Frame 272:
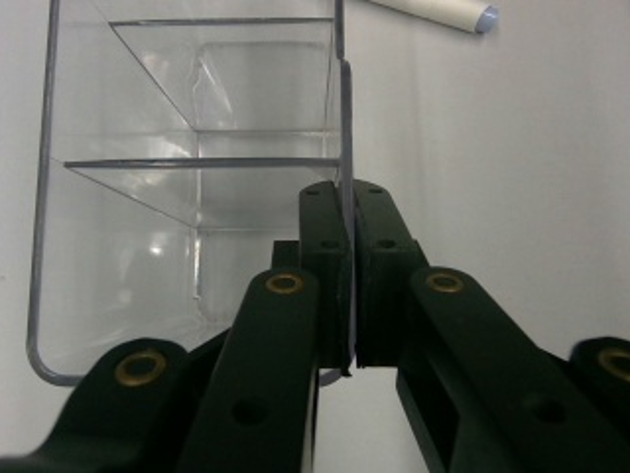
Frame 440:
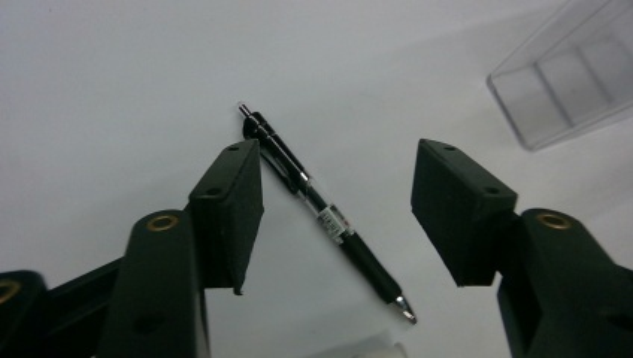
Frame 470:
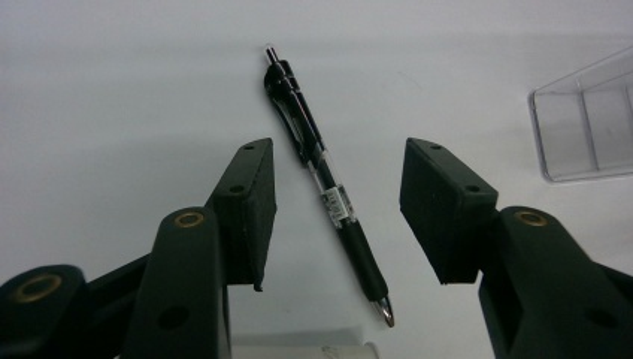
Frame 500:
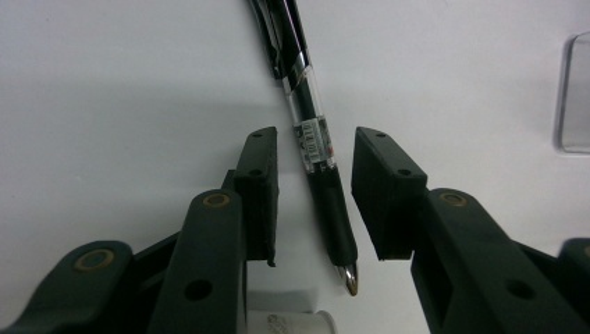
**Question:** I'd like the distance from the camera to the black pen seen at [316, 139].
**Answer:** 11.0 cm

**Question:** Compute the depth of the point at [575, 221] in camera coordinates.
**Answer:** 17.0 cm

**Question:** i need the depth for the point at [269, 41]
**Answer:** 10.6 cm

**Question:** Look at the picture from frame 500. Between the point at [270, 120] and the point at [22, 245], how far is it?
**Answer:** 8.9 cm

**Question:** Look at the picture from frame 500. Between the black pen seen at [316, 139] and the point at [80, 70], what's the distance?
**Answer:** 7.9 cm

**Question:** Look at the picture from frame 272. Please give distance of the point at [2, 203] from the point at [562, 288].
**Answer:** 25.0 cm

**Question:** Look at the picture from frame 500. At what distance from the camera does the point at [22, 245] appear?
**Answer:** 9.3 cm

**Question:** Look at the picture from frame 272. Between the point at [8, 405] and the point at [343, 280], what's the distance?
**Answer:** 18.2 cm

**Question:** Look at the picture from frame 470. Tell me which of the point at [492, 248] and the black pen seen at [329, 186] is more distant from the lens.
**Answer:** the black pen seen at [329, 186]

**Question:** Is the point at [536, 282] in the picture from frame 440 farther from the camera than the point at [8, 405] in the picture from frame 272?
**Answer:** no

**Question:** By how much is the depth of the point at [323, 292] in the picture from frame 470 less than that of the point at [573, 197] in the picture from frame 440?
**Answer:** 4.5 cm

